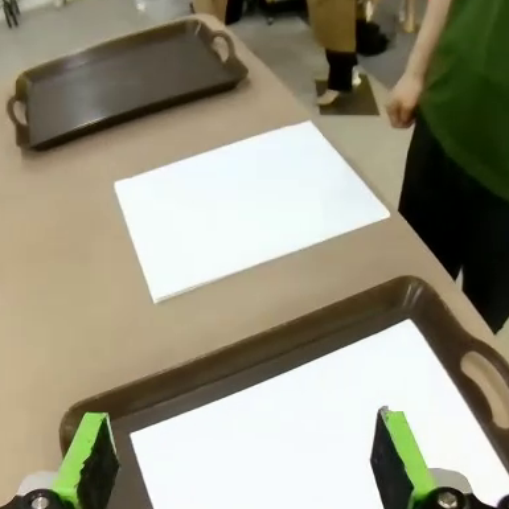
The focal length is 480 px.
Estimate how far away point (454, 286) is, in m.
0.49
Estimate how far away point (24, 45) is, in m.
3.16
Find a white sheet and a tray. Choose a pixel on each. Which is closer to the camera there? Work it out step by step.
White sheet: at (209, 216), depth ≈ 57.6 cm
Tray: at (124, 78), depth ≈ 80.0 cm
Compare the depths: 57.6 < 80.0
Answer: white sheet
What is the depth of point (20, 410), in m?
0.45
